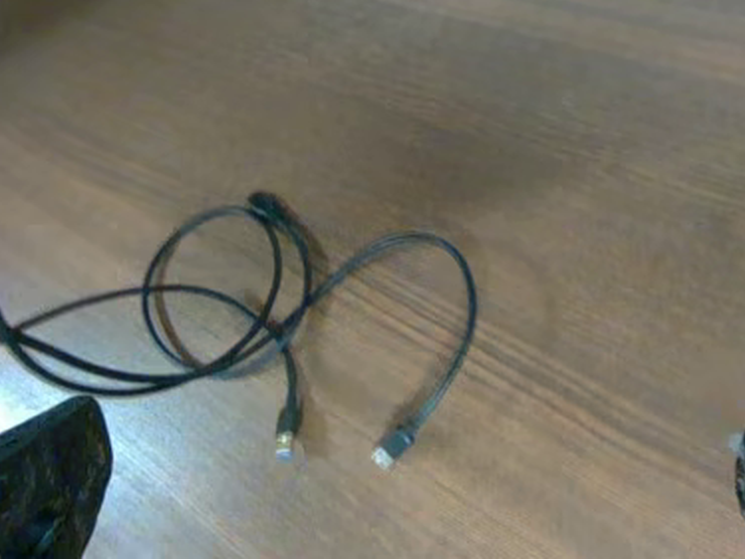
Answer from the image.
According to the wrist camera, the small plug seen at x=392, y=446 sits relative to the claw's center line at 25 centimetres down.
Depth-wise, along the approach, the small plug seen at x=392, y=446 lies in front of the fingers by 24 centimetres.
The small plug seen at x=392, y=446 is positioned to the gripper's left.
